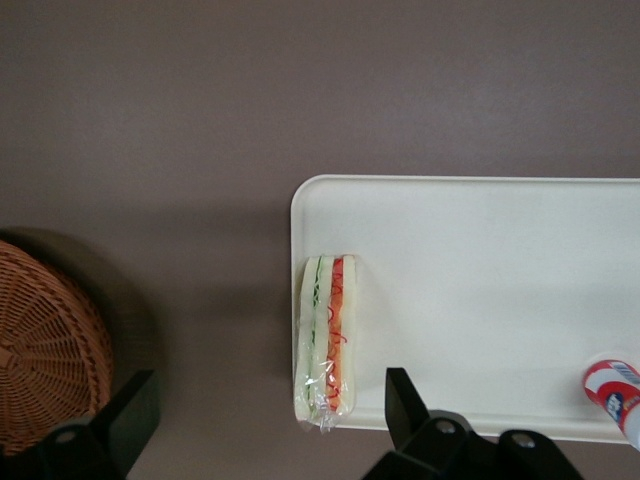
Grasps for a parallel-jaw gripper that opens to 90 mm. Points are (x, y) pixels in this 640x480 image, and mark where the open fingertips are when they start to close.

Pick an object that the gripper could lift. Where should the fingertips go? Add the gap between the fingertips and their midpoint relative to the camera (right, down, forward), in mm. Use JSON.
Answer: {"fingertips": [[290, 373], [359, 367]], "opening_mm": 60, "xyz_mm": [1, 108, 334]}

